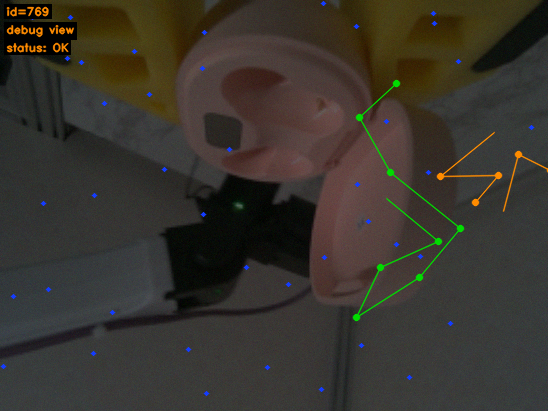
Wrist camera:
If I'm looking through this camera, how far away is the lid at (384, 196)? 7.6 cm
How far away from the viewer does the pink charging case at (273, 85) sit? 6.8 cm
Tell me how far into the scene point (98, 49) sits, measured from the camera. 5.7 cm
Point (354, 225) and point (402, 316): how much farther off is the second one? 57.5 cm
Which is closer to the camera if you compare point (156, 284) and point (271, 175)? Point (271, 175)
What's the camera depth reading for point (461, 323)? 54.2 cm
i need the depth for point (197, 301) 29.5 cm
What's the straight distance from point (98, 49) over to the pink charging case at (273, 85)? 3.2 cm
